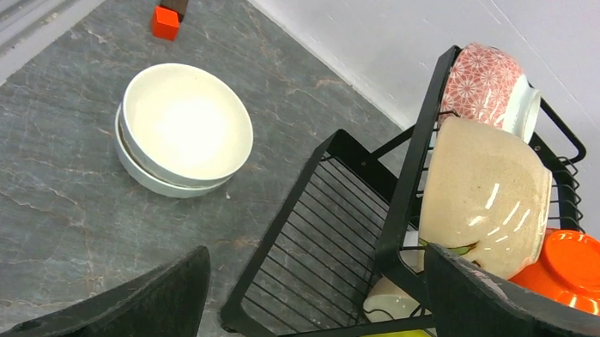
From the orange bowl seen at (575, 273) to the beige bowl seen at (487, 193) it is 118 mm.
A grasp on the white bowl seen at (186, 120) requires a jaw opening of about 114 mm.
